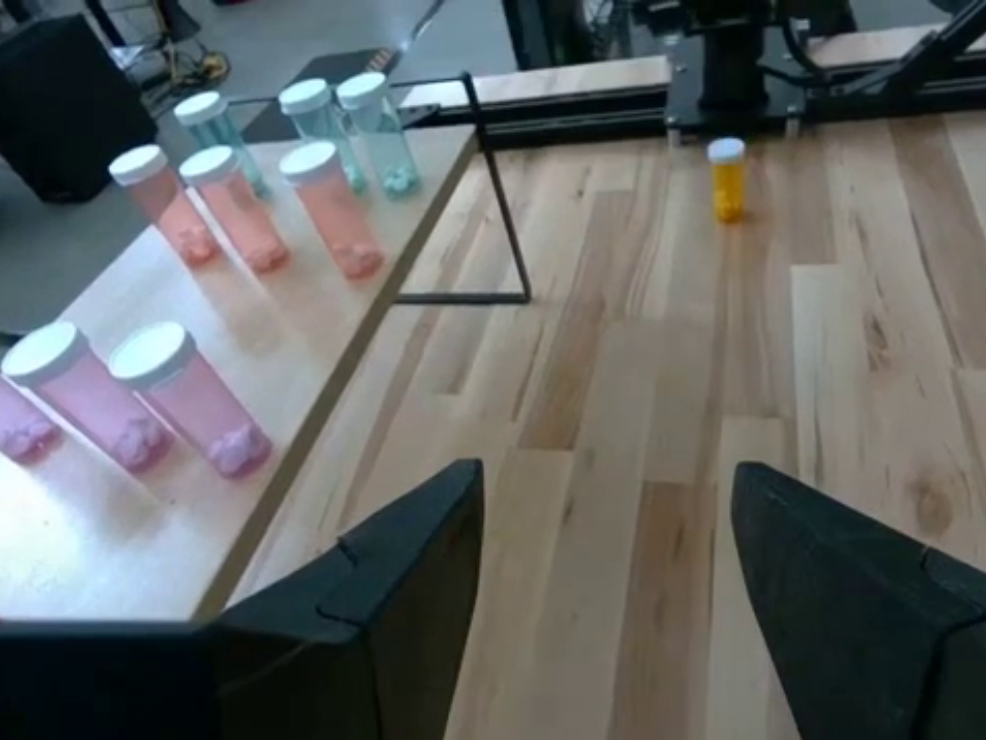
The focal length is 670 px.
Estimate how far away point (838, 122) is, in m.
0.600
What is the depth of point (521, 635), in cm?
34.2
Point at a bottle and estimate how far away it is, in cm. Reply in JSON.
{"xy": [52, 364], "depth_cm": 22.6}
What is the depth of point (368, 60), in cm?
324.3
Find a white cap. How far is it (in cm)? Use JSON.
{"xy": [158, 348], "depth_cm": 21.6}
